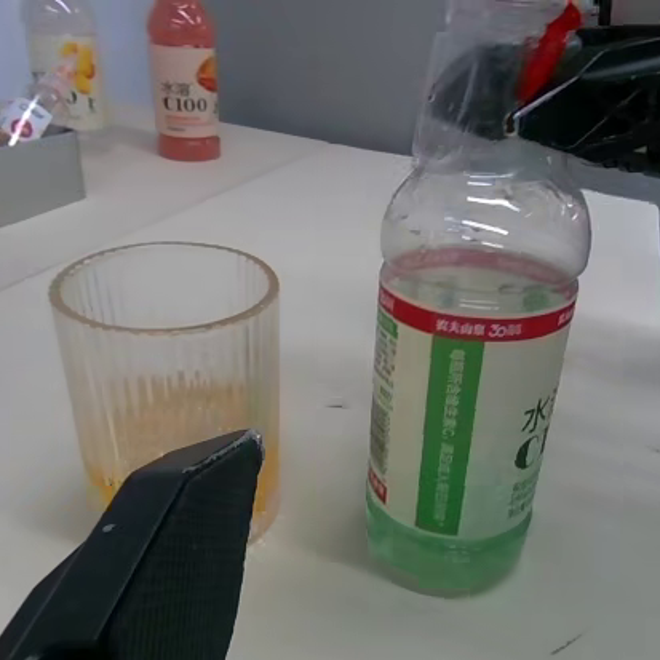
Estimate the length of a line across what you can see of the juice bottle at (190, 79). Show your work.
Real size ≈ 5.9 cm
Endpoints: (153, 82), (215, 78)
Apparent size = √((215 - 153)² + (82 - 78)²) = 62 px
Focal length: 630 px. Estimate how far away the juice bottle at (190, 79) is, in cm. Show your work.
Distance = focal length · real size / apparent size = 630 · 5.9 / 62 = 60.0 cm
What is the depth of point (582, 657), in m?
0.204
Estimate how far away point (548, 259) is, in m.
0.170
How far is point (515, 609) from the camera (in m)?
0.217
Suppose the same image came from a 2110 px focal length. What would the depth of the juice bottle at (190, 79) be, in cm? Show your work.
Distance = focal length · real size / apparent size = 2110 · 5.9 / 62 = 200.8 cm
